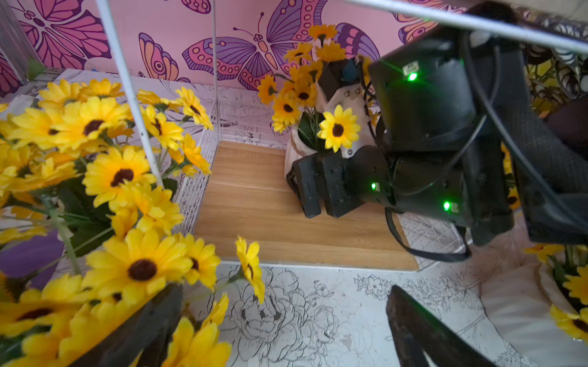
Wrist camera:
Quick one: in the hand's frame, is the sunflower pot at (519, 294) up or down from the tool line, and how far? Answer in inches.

down 4.9 in

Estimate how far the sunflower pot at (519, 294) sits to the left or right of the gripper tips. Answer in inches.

right 10.3 in

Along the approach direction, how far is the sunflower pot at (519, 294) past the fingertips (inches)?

3.5 in

